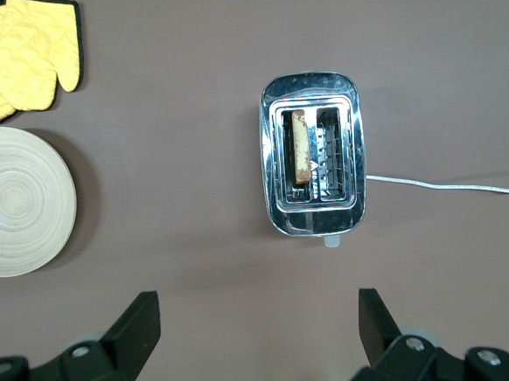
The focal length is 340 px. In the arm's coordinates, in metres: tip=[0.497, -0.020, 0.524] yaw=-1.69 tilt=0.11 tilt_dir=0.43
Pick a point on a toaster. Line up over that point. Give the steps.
Toaster: pixel (311, 136)
Going straight down, the gripper lands at: (286, 207)
Error right in the picture ≈ 0.040 m
Error up in the picture ≈ 0.105 m
Picture right, in the arm's axes = (cos(yaw), sin(yaw)) = (cos(-1.69), sin(-1.69)) = (-0.119, -0.993)
Picture up, in the arm's axes = (-sin(yaw), cos(yaw)) = (0.993, -0.119)
Move = error right × picture right + error up × picture up = 0.040 × (-0.119, -0.993) + 0.105 × (0.993, -0.119) = (0.100, -0.052) m
Goal = tip + move = (0.497, -0.020) + (0.100, -0.052) = (0.597, -0.072) m
Distance to move = √(0.100² + (-0.052)²) = 0.113 m
Lined up before the move (within 0.02 m)? 0.113 ≥ 0.02, so no
